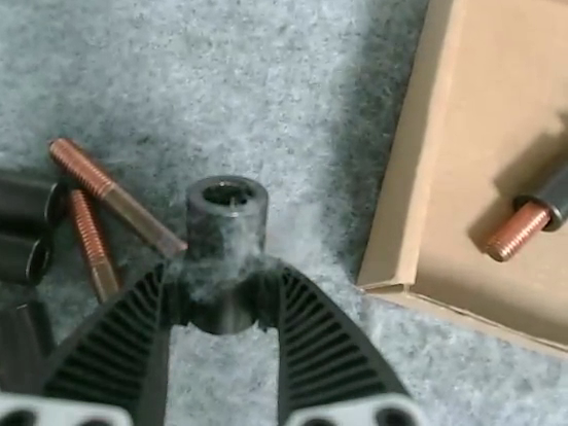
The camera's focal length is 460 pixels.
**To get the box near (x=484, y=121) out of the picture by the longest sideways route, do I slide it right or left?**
left

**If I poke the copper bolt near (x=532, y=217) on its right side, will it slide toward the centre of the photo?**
yes

